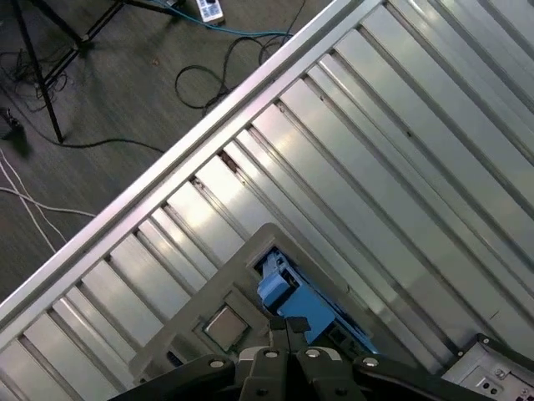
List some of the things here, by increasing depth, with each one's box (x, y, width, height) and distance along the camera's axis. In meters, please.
- blue plastic part: [258, 273, 32, 35]; 0.184 m
- blue plastic part: [278, 286, 57, 57]; 0.185 m
- blue plastic part: [262, 251, 25, 27]; 0.242 m
- black tripod: [10, 0, 166, 143]; 1.170 m
- black cable: [0, 45, 70, 68]; 1.185 m
- black cable: [174, 0, 133, 116]; 1.205 m

